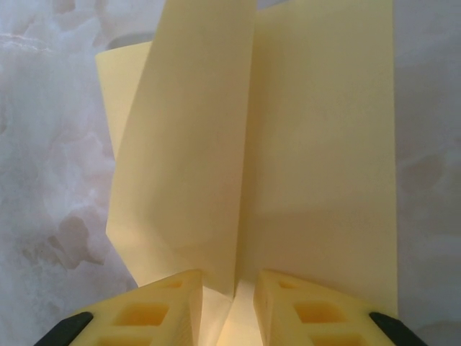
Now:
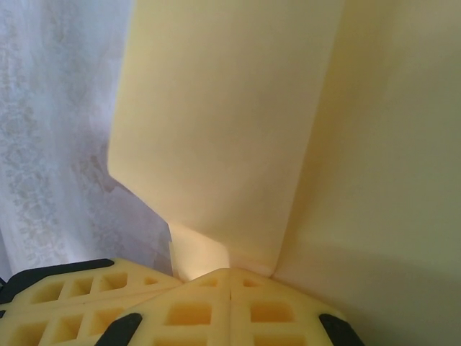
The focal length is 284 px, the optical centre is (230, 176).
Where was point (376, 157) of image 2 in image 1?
[303, 186]
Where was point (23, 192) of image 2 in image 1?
out of view
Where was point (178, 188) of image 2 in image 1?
[150, 247]
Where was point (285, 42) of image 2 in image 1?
[220, 115]
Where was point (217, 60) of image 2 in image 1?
[168, 133]
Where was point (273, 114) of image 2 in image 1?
[222, 168]
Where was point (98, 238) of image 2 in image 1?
hidden
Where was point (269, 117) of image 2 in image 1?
[220, 172]
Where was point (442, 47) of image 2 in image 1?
[323, 109]
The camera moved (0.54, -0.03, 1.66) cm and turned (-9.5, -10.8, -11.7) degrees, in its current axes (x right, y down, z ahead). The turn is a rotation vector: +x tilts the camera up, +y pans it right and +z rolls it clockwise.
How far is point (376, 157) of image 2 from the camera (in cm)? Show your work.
In image 1: (303, 186)
Lens distortion: small
Corrected for the turn = (303, 186) rotated by (9.5, 10.8, 11.7) degrees = (365, 159)
Disparity in x = 365 − 376 = -11 px
Pixels from centre = 365 − 230 = 135 px
Depth = (focal length × move right − pixels from centre × move ahead) / disparity = (284 × 0.54 − 135 × 1.66) / (-11) = (153.36 − 224.1) / (-11) = -70.74 / (-11) = 6.4 cm
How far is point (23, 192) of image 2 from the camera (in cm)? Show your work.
In image 1: out of view, so can't triangulate
Estimated depth ≈ 29.8 cm
